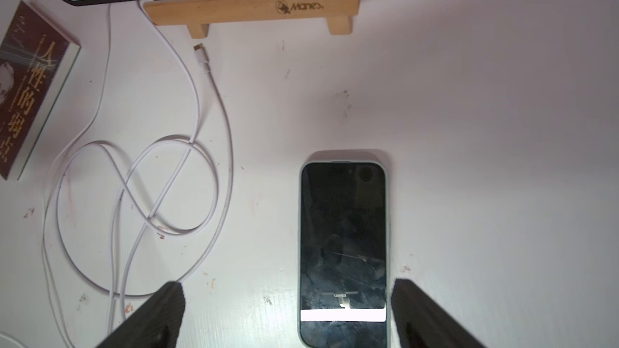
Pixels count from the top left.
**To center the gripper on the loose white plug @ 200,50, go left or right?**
Confirmed: left.

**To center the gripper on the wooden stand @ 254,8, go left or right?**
Confirmed: left.

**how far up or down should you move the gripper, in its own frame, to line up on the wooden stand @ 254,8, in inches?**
The TCP, moving up or down in the tool frame to center on the wooden stand @ 254,8, needs to go 4.0 inches up.

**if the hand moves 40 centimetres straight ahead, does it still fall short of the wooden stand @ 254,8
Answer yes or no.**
No

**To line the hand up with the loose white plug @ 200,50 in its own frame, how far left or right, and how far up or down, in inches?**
Move the gripper 3.8 inches to the left and 2.7 inches up.

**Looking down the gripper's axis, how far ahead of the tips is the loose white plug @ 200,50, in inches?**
About 8.9 inches along the axis.

